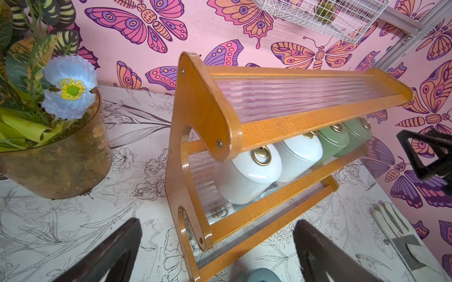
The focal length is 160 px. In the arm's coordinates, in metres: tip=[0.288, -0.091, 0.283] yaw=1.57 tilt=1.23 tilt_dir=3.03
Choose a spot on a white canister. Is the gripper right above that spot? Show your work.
White canister: pixel (245, 175)
Spot straight below the gripper: (174, 271)
Error right in the picture ≈ 0.046 m
Error up in the picture ≈ 0.066 m
Picture right, in the arm's axes = (cos(yaw), sin(yaw)) = (cos(1.57), sin(1.57)) = (0.001, 1.000)
Picture up, in the arm's axes = (-sin(yaw), cos(yaw)) = (-1.000, 0.001)
Move = error right · picture right + error up · picture up = 0.046 · (0.001, 1.000) + 0.066 · (-1.000, 0.001) = (-0.066, 0.046) m
Target = tip + move = (0.288, -0.091) + (-0.066, 0.046) = (0.222, -0.045) m
Length of the move = √((-0.066)² + 0.046²) = 0.080 m
Lined up (within 0.02 m)? 0.080 ≥ 0.02, so no
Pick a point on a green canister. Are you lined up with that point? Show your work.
Green canister: pixel (358, 125)
Spot straight below the gripper: (174, 271)
Error right in the picture ≈ 0.307 m
Error up in the picture ≈ 0.205 m
Picture right, in the arm's axes = (cos(yaw), sin(yaw)) = (cos(1.57), sin(1.57)) = (0.001, 1.000)
Picture up, in the arm's axes = (-sin(yaw), cos(yaw)) = (-1.000, 0.001)
Move = error right · picture right + error up · picture up = 0.307 · (0.001, 1.000) + 0.205 · (-1.000, 0.001) = (-0.205, 0.307) m
Target = tip + move = (0.288, -0.091) + (-0.205, 0.307) = (0.083, 0.216) m
Length of the move = √((-0.205)² + 0.307²) = 0.369 m
Lined up (within 0.02 m)? 0.369 ≥ 0.02, so no
